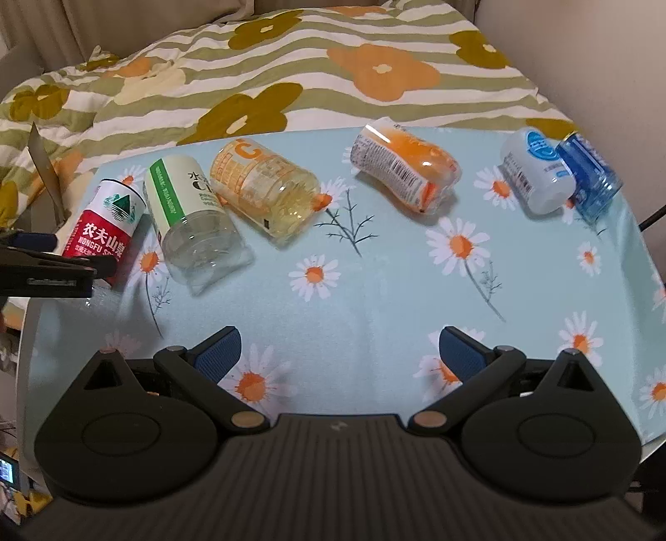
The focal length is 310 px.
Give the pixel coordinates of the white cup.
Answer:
(535, 175)

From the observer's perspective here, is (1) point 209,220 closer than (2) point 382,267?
Yes

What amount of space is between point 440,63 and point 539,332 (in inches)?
29.42

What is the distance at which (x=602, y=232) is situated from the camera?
0.270 metres

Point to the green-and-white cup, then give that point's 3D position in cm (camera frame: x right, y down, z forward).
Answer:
(187, 217), at (-11.0, -3.1, 20.7)

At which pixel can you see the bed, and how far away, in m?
(291, 63), 0.641 m

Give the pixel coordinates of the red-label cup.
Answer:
(104, 229)

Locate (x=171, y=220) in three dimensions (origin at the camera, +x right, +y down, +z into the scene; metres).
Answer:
(-0.122, -0.028, 0.204)

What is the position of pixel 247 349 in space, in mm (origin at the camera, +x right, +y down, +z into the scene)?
(-69, 68, 222)

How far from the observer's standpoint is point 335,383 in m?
0.211

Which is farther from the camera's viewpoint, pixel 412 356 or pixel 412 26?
pixel 412 26

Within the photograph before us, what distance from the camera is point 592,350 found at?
8.38 inches

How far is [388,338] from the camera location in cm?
22.8

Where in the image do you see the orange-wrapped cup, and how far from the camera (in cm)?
(406, 167), 24.0 cm

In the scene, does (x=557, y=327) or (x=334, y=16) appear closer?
(x=557, y=327)

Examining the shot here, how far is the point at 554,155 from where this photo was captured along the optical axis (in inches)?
9.54

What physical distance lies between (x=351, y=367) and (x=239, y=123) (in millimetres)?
556

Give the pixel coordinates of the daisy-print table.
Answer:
(375, 291)

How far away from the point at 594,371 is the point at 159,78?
43.23 inches

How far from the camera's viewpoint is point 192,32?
88.1 centimetres

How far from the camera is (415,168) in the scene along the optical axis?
0.237 metres

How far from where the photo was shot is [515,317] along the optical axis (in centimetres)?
23.3

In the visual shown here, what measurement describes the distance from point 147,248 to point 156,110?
0.651 meters
